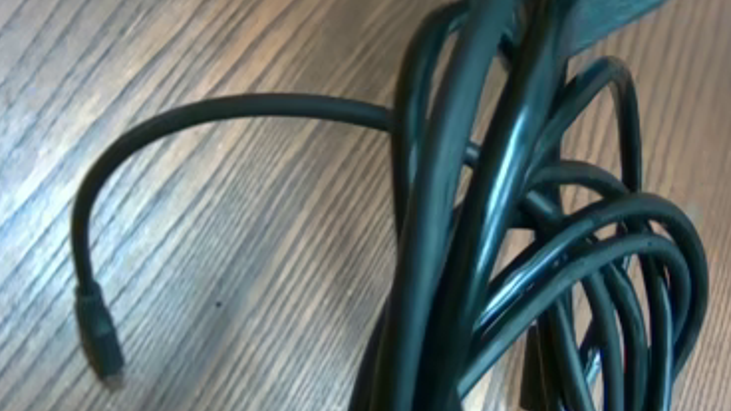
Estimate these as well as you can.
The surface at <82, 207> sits 217 mm from the camera.
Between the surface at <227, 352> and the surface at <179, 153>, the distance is 72 mm.
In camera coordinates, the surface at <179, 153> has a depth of 233 mm.
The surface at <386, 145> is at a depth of 267 mm.
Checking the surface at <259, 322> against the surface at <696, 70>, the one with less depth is the surface at <259, 322>.
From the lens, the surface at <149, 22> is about 241 mm away.
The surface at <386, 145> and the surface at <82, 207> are 117 mm apart.
